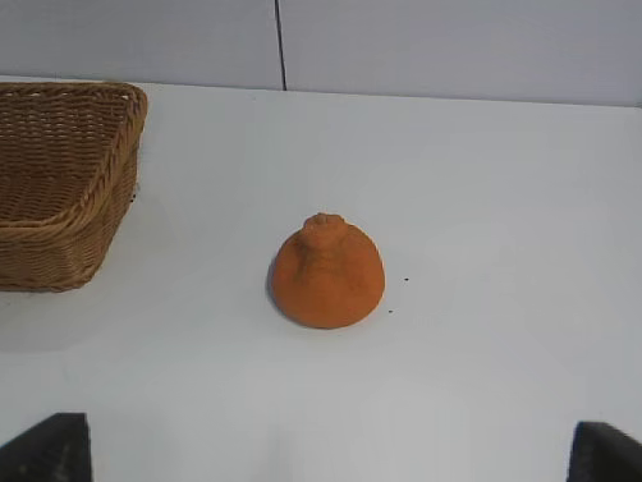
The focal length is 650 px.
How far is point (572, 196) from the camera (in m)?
0.573
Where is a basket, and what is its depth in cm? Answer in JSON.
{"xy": [27, 244], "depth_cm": 43.2}
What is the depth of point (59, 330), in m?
0.462
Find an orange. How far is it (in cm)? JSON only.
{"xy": [328, 274], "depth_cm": 44.8}
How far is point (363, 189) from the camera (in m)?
0.580
